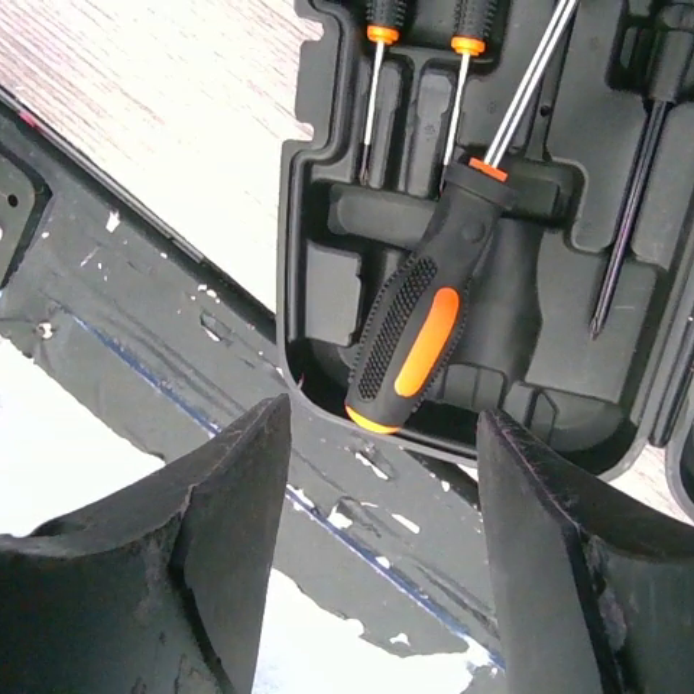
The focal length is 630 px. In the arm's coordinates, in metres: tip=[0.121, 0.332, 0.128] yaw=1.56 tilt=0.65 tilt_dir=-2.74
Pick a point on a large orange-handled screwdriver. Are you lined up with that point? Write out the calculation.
Large orange-handled screwdriver: at (414, 324)
Where the gripper would land if it went straight down: (445, 342)
Error right in the picture ≈ -0.011 m
Error up in the picture ≈ 0.007 m
Picture right, in the arm's axes = (cos(yaw), sin(yaw)) = (cos(1.56), sin(1.56)) = (0.011, 1.000)
Picture up, in the arm's axes = (-sin(yaw), cos(yaw)) = (-1.000, 0.011)
Move = error right × picture right + error up × picture up = -0.011 × (0.011, 1.000) + 0.007 × (-1.000, 0.011) = (-0.007, -0.011) m
New position = tip + move = (0.121, 0.332) + (-0.007, -0.011) = (0.114, 0.321) m
Length of the move = √((-0.007)² + (-0.011)²) = 0.013 m
Lined up (within 0.02 m)? 0.013 < 0.02, so yes
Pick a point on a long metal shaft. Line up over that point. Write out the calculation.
Long metal shaft: at (648, 145)
Where the gripper would land if it went straight down: (445, 342)
Error right in the picture ≈ 0.059 m
Error up in the picture ≈ 0.066 m
Picture right, in the arm's axes = (cos(yaw), sin(yaw)) = (cos(1.56), sin(1.56)) = (0.011, 1.000)
Picture up, in the arm's axes = (-sin(yaw), cos(yaw)) = (-1.000, 0.011)
Move = error right × picture right + error up × picture up = 0.059 × (0.011, 1.000) + 0.066 × (-1.000, 0.011) = (-0.065, 0.060) m
New position = tip + move = (0.121, 0.332) + (-0.065, 0.060) = (0.056, 0.392) m
Length of the move = √((-0.065)² + 0.060²) = 0.088 m
Lined up to begin with (within 0.02 m)? 0.088 ≥ 0.02, so no
